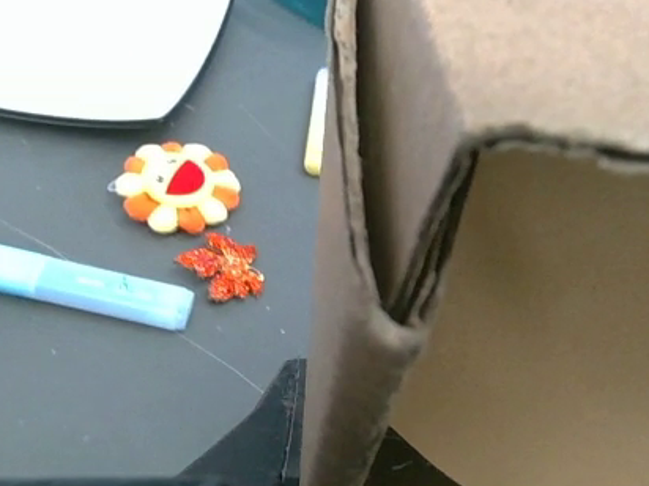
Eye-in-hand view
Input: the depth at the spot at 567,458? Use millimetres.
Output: 187
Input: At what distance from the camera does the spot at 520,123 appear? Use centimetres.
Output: 4.4
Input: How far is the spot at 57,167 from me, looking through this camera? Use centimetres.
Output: 36.7
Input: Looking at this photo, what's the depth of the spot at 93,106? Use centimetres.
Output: 38.4
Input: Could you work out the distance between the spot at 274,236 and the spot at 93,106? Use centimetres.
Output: 14.3
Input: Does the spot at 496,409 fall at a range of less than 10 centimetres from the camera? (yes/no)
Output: no
